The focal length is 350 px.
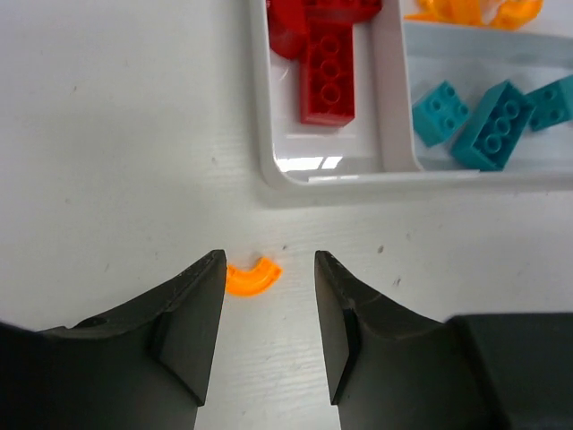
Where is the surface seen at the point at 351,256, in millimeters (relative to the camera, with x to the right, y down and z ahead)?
(44, 25, 244)

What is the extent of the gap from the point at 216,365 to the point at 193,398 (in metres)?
0.13

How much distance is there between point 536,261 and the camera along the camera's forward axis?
0.921 feet

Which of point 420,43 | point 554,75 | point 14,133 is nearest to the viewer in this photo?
point 14,133

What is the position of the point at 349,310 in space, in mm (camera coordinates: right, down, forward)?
(15, 22, 84)

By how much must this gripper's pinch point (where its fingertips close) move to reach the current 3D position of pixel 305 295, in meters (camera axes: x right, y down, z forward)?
(0.017, 0.034, 0.085)

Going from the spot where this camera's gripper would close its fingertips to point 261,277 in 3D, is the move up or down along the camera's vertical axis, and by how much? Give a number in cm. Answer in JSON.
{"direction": "down", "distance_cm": 2.0}

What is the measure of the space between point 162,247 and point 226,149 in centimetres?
7.4

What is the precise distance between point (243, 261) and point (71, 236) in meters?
0.10

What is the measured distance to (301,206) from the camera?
9.35 inches

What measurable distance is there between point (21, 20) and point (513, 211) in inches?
14.26

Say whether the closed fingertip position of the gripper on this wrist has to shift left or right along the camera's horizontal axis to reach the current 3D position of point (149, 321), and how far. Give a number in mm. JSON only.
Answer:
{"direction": "left", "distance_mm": 24}

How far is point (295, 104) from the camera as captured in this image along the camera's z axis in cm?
23.9

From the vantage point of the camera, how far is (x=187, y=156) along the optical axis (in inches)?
8.73

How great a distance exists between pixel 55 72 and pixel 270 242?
165 mm

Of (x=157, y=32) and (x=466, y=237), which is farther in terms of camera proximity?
(x=466, y=237)

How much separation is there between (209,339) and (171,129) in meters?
0.15

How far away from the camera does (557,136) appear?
0.953 feet

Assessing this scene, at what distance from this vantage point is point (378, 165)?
25.0cm

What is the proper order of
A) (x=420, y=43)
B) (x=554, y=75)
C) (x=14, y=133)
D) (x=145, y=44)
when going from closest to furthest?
(x=14, y=133), (x=145, y=44), (x=420, y=43), (x=554, y=75)

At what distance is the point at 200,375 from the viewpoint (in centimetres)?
10.6

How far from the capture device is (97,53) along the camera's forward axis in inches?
8.38

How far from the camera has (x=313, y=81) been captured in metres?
0.22

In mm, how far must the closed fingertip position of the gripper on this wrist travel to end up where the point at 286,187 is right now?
73

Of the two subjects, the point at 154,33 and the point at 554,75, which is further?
the point at 554,75

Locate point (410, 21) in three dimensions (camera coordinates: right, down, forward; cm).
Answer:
(7.9, -12.8, 22.5)

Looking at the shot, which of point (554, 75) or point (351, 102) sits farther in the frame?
point (554, 75)
